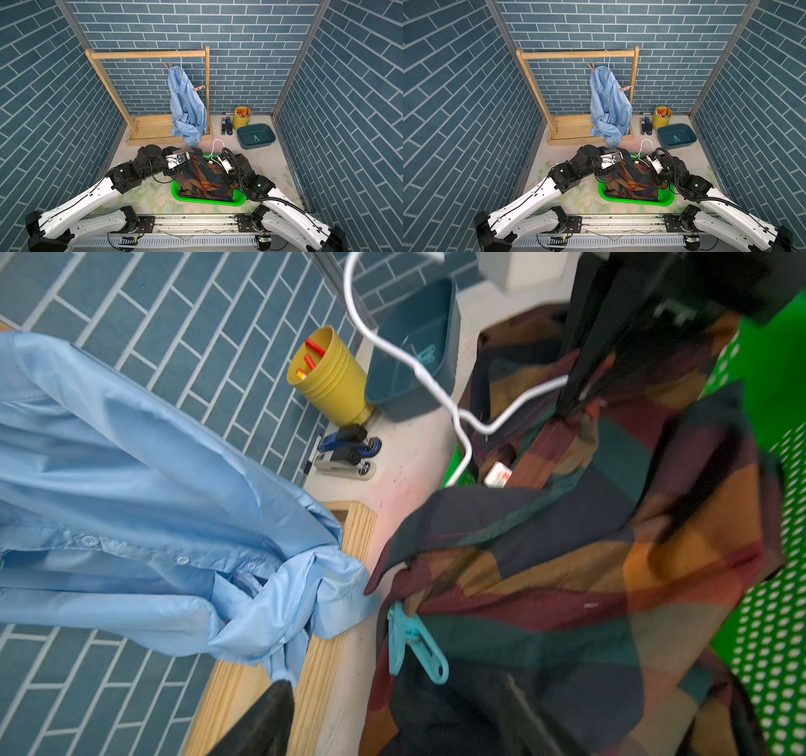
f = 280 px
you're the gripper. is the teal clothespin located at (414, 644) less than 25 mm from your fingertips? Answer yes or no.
no
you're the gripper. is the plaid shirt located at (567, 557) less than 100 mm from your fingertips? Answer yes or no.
no
